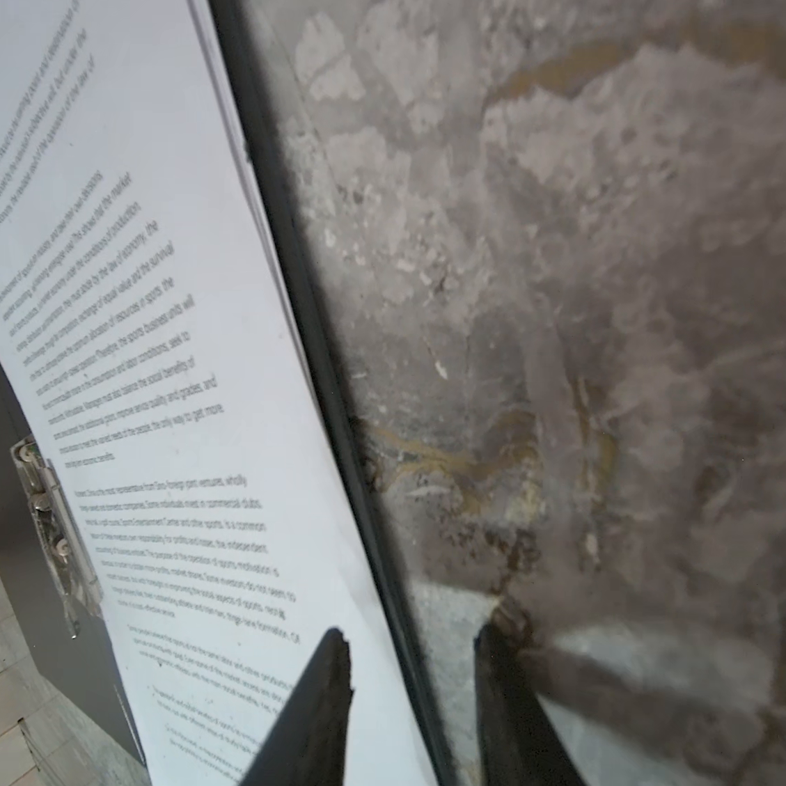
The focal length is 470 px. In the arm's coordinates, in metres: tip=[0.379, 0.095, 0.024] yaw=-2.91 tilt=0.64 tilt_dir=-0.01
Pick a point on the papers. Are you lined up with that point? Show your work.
Papers: pixel (120, 340)
Spot straight below the gripper: (436, 615)
Gap right in the picture: about -0.109 m
Gap up in the picture: about 0.045 m
Picture right, in the arm's axes = (cos(yaw), sin(yaw)) = (cos(-2.91), sin(-2.91)) = (-0.973, -0.230)
Picture up, in the arm's axes = (-sin(yaw), cos(yaw)) = (0.230, -0.973)
Move = gap right * picture right + gap up * picture up = -0.109 * (-0.973, -0.230) + 0.045 * (0.230, -0.973) = (0.116, -0.019) m
New position = tip + move = (0.379, 0.095) + (0.116, -0.019) = (0.495, 0.076) m
Length of the move = sqrt(0.116^2 + (-0.019)^2) = 0.118 m
Lined up (within 0.02 m)? 0.118 >= 0.02, so no
